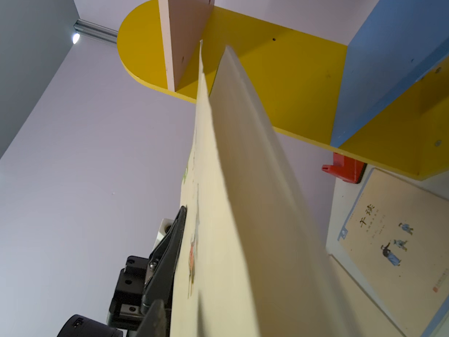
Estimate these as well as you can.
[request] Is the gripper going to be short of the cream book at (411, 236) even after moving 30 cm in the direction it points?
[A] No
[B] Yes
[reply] A
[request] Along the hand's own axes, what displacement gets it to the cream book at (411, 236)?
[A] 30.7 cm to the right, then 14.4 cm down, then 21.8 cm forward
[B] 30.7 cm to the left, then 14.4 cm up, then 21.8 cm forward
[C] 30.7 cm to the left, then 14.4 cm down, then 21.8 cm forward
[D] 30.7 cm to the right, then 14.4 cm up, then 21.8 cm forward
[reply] A
